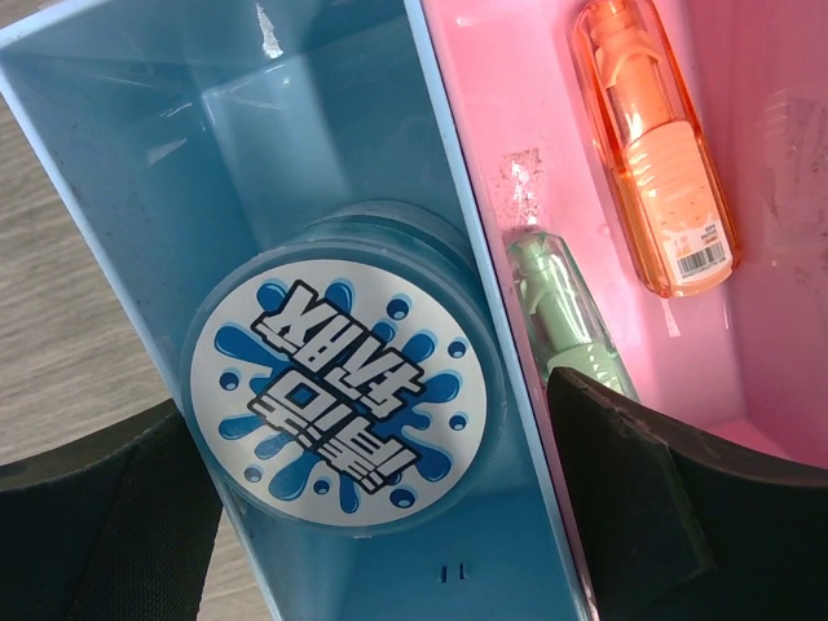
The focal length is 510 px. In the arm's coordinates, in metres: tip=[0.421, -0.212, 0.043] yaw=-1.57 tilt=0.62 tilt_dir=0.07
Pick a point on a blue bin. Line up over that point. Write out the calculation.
Blue bin: at (155, 141)
Where the gripper would land: (403, 375)
Error right in the picture ≈ -0.061 m
Error up in the picture ≈ 0.065 m
Picture right, in the arm's axes = (cos(yaw), sin(yaw)) = (cos(-1.57), sin(-1.57)) = (0.001, -1.000)
Picture up, in the arm's axes = (-sin(yaw), cos(yaw)) = (1.000, 0.001)
Move = error right × picture right + error up × picture up = -0.061 × (0.001, -1.000) + 0.065 × (1.000, 0.001) = (0.065, 0.061) m
Target = tip + move = (0.421, -0.212) + (0.065, 0.061) = (0.486, -0.151) m
Distance to move = √(0.065² + 0.061²) = 0.089 m
Lined up before the move (within 0.02 m)? 0.089 ≥ 0.02, so no
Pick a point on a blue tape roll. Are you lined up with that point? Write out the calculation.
Blue tape roll: at (339, 388)
Where the gripper would land: (403, 375)
Error right in the picture ≈ -0.009 m
Error up in the picture ≈ 0.018 m (measured in the arm's xy plane; from this camera angle, the point appears below the landing spot)
Picture right, in the arm's axes = (cos(yaw), sin(yaw)) = (cos(-1.57), sin(-1.57)) = (0.001, -1.000)
Picture up, in the arm's axes = (-sin(yaw), cos(yaw)) = (1.000, 0.001)
Move = error right × picture right + error up × picture up = -0.009 × (0.001, -1.000) + 0.018 × (1.000, 0.001) = (0.018, 0.009) m
Target = tip + move = (0.421, -0.212) + (0.018, 0.009) = (0.439, -0.203) m
Distance to move = √(0.018² + 0.009²) = 0.02012 m
Lined up (within 0.02 m)? 0.02012 ≥ 0.02, so no
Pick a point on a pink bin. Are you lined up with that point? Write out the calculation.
Pink bin: at (518, 78)
Where the gripper would land: (403, 375)
Error right in the picture ≈ 0.032 m
Error up in the picture ≈ 0.085 m
Picture right, in the arm's axes = (cos(yaw), sin(yaw)) = (cos(-1.57), sin(-1.57)) = (0.001, -1.000)
Picture up, in the arm's axes = (-sin(yaw), cos(yaw)) = (1.000, 0.001)
Move = error right × picture right + error up × picture up = 0.032 × (0.001, -1.000) + 0.085 × (1.000, 0.001) = (0.085, -0.032) m
Target = tip + move = (0.421, -0.212) + (0.085, -0.032) = (0.506, -0.244) m
Distance to move = √(0.085² + (-0.032)²) = 0.091 m
Lined up (within 0.02 m)? 0.091 ≥ 0.02, so no
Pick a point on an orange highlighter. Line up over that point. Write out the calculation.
Orange highlighter: at (657, 141)
Where the gripper would land: (403, 375)
Error right in the picture ≈ 0.070 m
Error up in the picture ≈ 0.067 m
Picture right, in the arm's axes = (cos(yaw), sin(yaw)) = (cos(-1.57), sin(-1.57)) = (0.001, -1.000)
Picture up, in the arm's axes = (-sin(yaw), cos(yaw)) = (1.000, 0.001)
Move = error right × picture right + error up × picture up = 0.070 × (0.001, -1.000) + 0.067 × (1.000, 0.001) = (0.067, -0.070) m
Target = tip + move = (0.421, -0.212) + (0.067, -0.070) = (0.488, -0.282) m
Distance to move = √(0.067² + (-0.070)²) = 0.097 m
Lined up before the move (within 0.02 m)? 0.097 ≥ 0.02, so no
